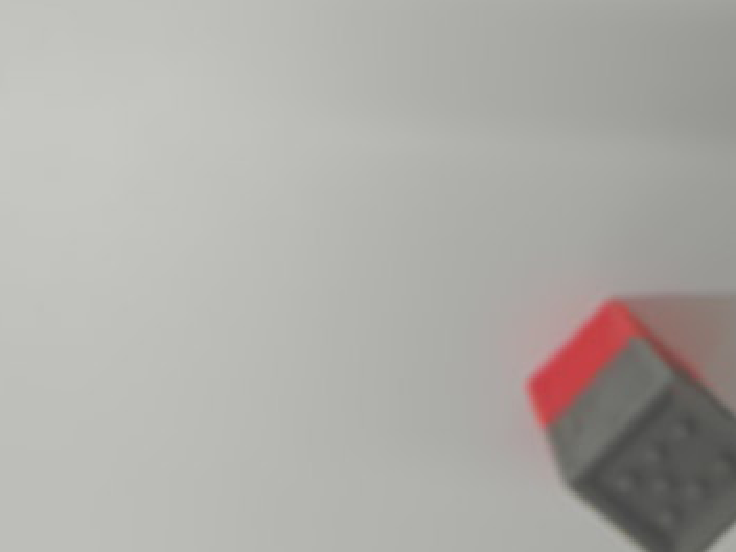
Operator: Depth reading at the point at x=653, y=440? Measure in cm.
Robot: Roughly 35.7cm
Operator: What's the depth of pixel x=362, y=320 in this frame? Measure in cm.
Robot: Roughly 45.9cm
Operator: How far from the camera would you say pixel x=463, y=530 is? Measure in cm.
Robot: Roughly 47.7cm
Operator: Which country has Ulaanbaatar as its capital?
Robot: Mongolia
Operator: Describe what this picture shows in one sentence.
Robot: A blurry close view shows a dark grey block with a dotted face and a red part, at the lower right against a plain pale grey surface.
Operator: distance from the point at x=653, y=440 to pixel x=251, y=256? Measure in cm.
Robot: Roughly 18.8cm
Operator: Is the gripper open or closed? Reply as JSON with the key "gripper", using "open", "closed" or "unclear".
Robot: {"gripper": "unclear"}
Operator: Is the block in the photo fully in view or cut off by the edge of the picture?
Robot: It is partly cut off by the edge of the picture.
